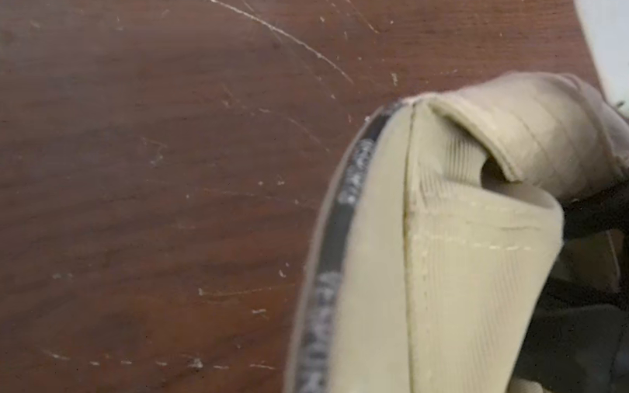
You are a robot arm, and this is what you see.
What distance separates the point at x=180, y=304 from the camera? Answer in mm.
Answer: 171 millimeters
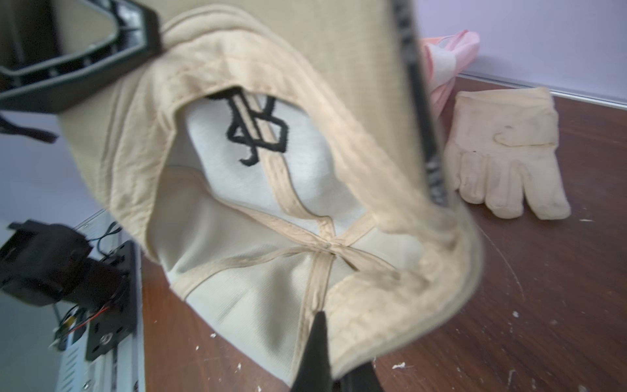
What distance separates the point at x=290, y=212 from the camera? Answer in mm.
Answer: 156 millimeters
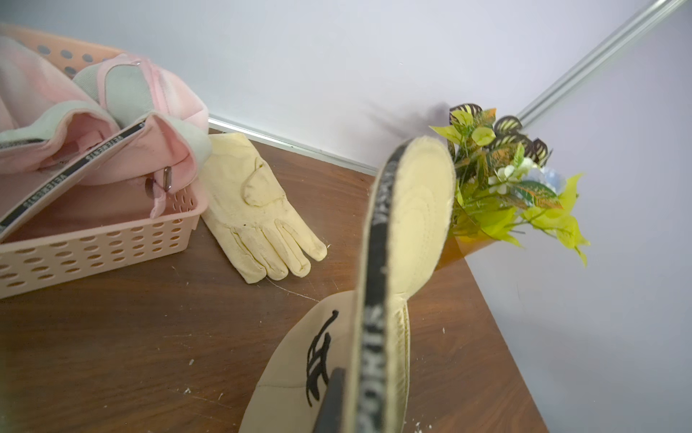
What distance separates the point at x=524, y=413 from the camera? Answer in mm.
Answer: 495 millimeters
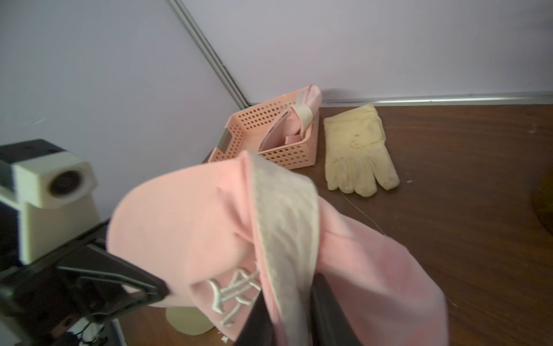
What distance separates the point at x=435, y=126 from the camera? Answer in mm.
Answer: 397 millimeters
